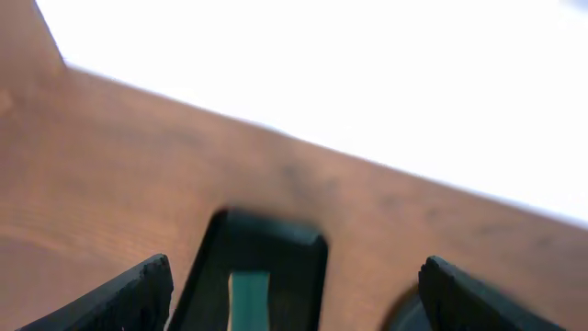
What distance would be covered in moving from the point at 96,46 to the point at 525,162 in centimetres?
88.9

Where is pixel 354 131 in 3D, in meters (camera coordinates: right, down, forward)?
(0.118, -0.069, 0.606)

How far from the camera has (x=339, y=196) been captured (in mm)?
580

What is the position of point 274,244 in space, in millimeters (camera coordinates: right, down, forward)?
(-36, 128, 493)

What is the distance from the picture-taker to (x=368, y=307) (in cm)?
46.4

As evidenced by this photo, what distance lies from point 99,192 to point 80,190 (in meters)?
0.029

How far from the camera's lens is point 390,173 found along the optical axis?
0.645 metres

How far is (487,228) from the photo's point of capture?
23.98 inches

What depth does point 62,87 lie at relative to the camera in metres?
0.600

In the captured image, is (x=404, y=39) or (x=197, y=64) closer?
(x=404, y=39)

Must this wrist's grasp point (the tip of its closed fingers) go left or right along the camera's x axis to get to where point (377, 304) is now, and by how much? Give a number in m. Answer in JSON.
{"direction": "right", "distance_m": 0.130}

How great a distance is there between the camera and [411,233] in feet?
1.851

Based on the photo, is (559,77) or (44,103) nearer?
(559,77)

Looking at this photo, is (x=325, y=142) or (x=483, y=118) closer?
(x=483, y=118)

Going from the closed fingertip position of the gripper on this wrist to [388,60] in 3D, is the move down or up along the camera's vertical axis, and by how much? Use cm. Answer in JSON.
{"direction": "up", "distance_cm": 20.4}

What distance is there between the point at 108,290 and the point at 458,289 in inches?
3.31

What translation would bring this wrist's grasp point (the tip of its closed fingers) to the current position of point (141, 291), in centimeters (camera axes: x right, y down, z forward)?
(-4.0, -0.1, -1.8)

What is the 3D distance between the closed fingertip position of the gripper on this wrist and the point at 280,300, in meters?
0.386

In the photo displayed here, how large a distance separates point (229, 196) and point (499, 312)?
49.8 cm

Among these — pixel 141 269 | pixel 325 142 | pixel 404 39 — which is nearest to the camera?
pixel 141 269

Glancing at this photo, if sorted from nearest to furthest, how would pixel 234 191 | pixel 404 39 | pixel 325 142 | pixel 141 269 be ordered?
pixel 141 269, pixel 404 39, pixel 234 191, pixel 325 142

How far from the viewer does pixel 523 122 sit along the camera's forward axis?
52.1 centimetres

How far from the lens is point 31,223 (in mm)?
438

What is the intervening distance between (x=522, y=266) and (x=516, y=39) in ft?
1.384

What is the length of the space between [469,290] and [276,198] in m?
0.487

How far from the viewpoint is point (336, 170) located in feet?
2.026

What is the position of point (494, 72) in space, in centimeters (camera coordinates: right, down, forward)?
(31.0, -14.7, 46.1)
